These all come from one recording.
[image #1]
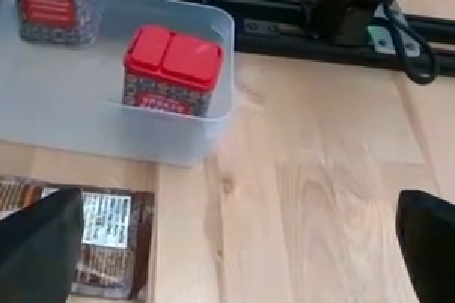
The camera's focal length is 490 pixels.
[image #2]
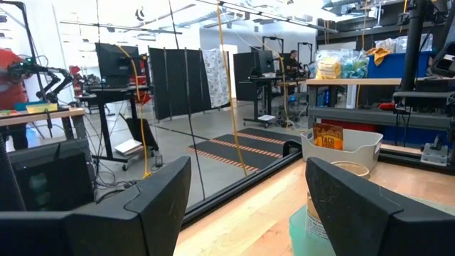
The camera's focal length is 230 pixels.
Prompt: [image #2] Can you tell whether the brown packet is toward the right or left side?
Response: Right

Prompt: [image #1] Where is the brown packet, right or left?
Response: Left

